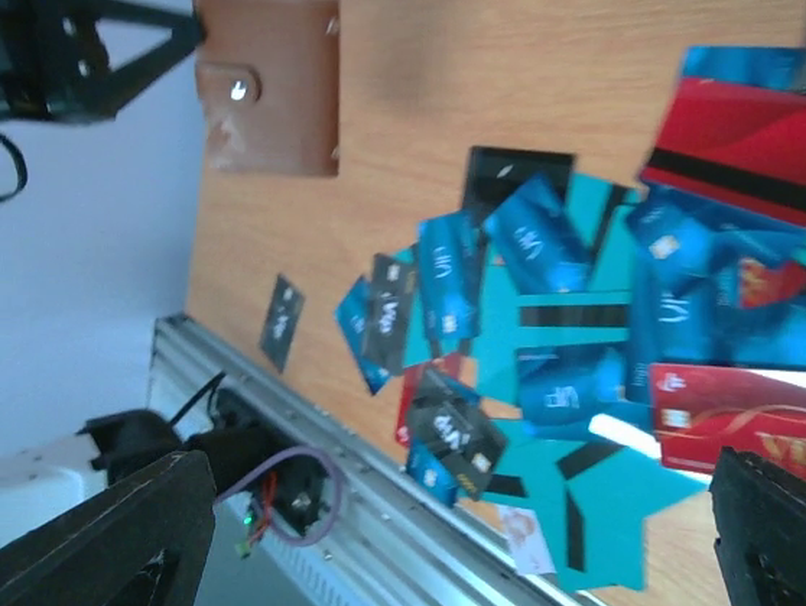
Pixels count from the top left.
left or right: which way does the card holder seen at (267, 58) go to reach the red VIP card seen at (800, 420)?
Right
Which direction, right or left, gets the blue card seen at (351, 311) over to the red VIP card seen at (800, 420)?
Right
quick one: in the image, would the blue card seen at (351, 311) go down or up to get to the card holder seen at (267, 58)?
Up
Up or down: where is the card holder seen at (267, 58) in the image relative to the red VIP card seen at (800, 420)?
Up
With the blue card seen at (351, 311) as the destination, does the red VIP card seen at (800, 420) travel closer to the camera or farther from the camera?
Farther
